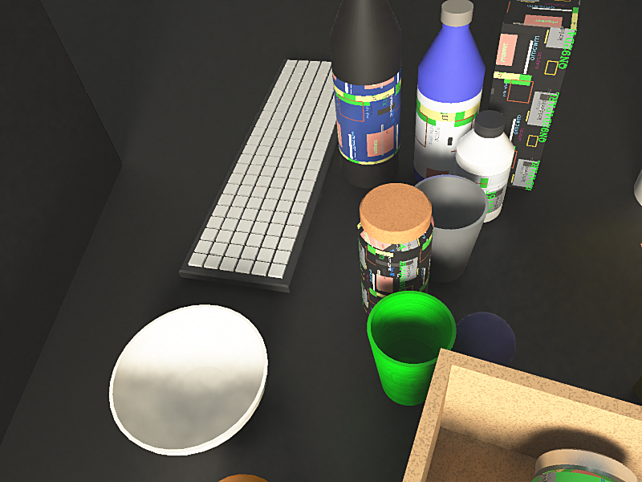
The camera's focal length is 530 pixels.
What distance separates the cup at (409, 341) from the camera? Give it in cm. Digits only.
Answer:
49.7
Do you think the bottle at (486, 158) or the ball at (485, 338) is closer to the camera?
Answer:
ball
In this photo, does the bowl at (188, 380) lie less than 30 cm from the point the shot was taken from? (yes/no)
Answer:
no
Distance of the point at (432, 273) from the lens? Give it in cm. Digits only.
Answer:
56.2
What's the distance from my viewpoint to the point at (165, 446)? Give it in cm. Digits only.
Answer:
46.2
Could you check if the point at (34, 95) is closer to the camera than 24 cm? (yes/no)
Answer:
no
How far off is the point at (318, 289) from whoever took this picture? Give it in cm. Digits only.
Answer:
58.2
